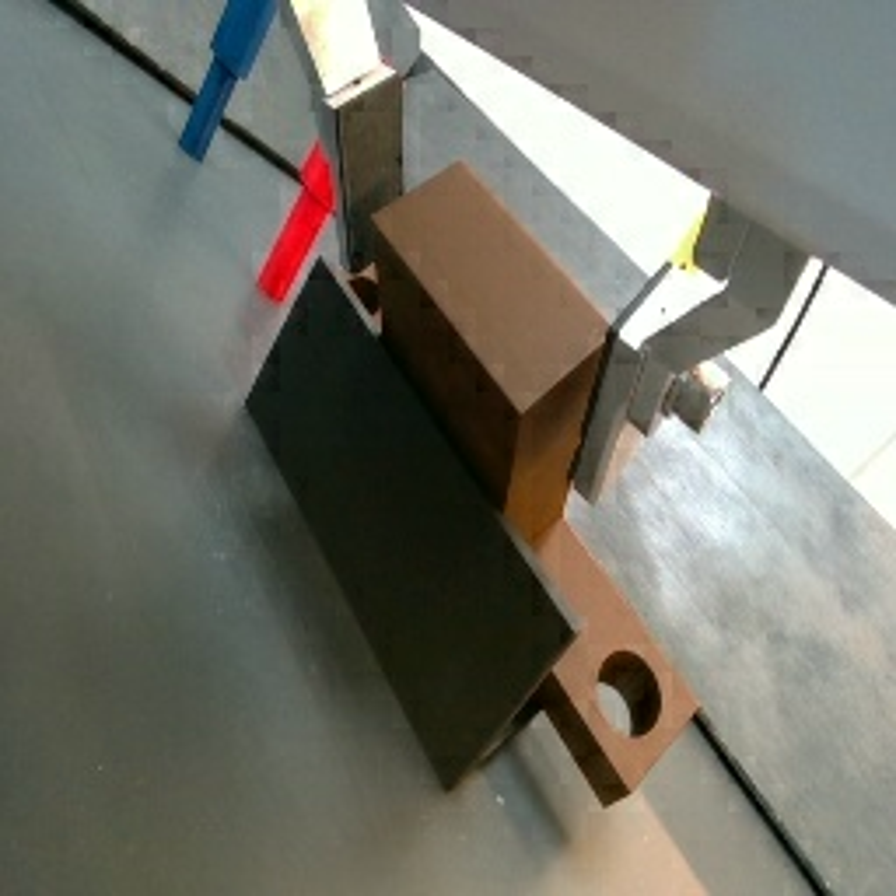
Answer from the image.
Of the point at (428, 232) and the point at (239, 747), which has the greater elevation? the point at (428, 232)
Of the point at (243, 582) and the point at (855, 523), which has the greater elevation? the point at (855, 523)
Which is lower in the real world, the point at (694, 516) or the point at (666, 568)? the point at (666, 568)
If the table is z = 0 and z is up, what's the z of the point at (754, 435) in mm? 121 mm
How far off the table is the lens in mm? 91 mm
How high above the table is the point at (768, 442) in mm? 124 mm
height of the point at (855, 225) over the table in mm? 112 mm
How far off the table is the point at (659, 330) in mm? 97 mm
